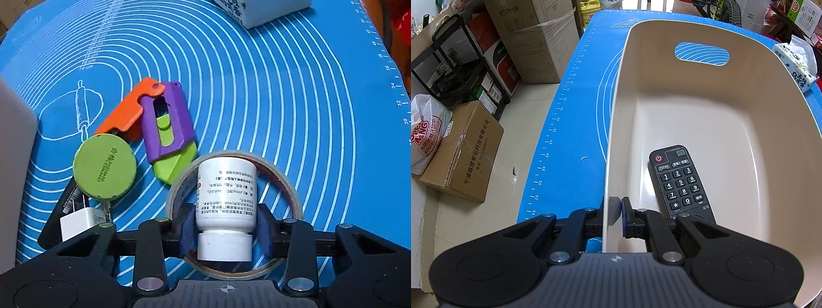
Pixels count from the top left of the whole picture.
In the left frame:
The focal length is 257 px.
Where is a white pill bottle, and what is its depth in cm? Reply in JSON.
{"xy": [227, 195], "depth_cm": 12.8}
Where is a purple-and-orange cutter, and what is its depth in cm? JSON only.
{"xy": [164, 123], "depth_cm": 19.0}
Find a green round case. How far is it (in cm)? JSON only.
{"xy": [104, 166], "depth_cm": 16.7}
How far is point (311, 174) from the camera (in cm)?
17.8
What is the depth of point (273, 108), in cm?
20.4
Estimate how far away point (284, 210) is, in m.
0.17
